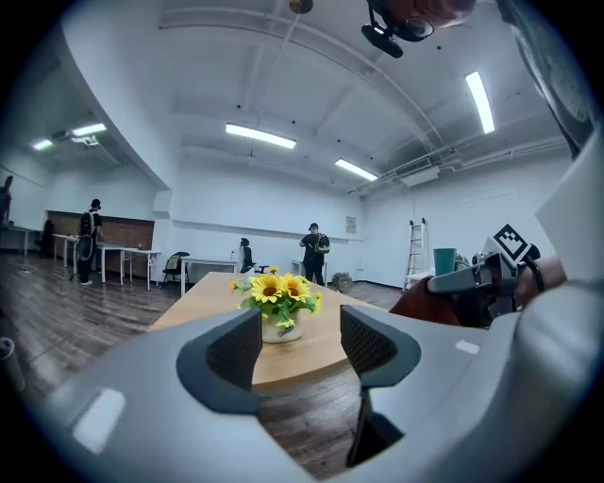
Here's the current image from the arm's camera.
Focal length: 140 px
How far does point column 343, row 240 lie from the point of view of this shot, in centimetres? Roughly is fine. 431 centimetres.
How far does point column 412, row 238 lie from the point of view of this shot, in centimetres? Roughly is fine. 310 centimetres.
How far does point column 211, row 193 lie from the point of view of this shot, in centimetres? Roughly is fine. 289 centimetres.
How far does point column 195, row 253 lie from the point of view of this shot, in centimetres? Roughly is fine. 276 centimetres.
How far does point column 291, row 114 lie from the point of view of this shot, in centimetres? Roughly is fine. 213 centimetres.
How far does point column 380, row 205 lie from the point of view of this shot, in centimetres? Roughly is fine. 409 centimetres.
